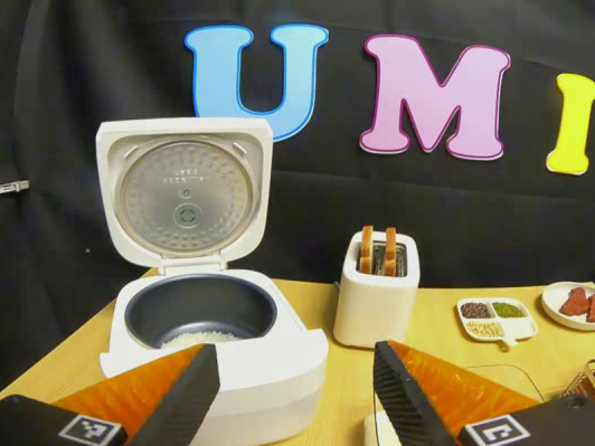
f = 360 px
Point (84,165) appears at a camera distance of 78.9 cm.
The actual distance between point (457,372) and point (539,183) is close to 84.5 cm.
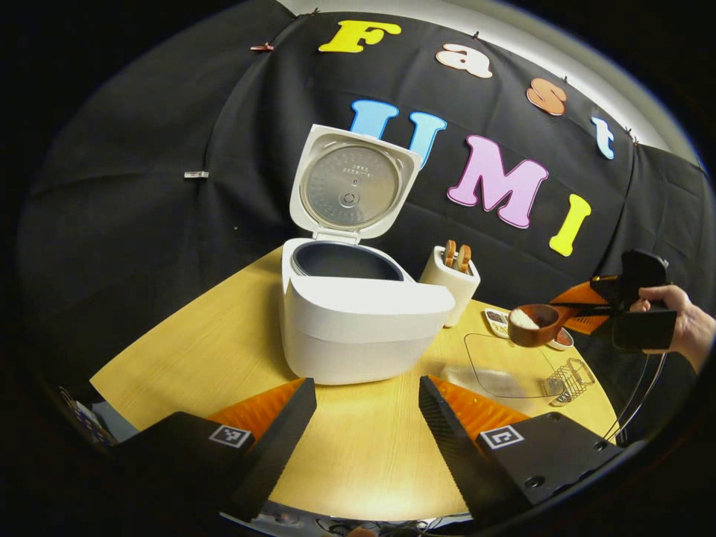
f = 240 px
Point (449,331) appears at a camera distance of 55.1 cm.
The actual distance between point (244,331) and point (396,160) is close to 46.9 cm.
